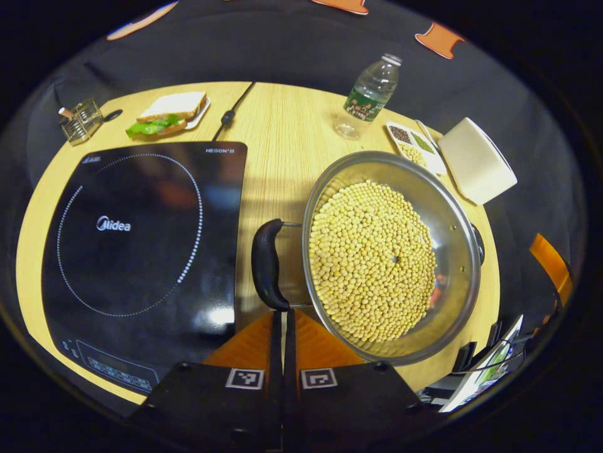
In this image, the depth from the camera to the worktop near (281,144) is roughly 0.292 metres.
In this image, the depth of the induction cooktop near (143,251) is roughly 0.135 metres.
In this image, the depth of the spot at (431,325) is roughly 0.190 metres.
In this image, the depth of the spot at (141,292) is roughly 0.121 metres.
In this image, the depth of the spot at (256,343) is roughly 0.090 metres.
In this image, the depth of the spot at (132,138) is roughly 0.236 metres.
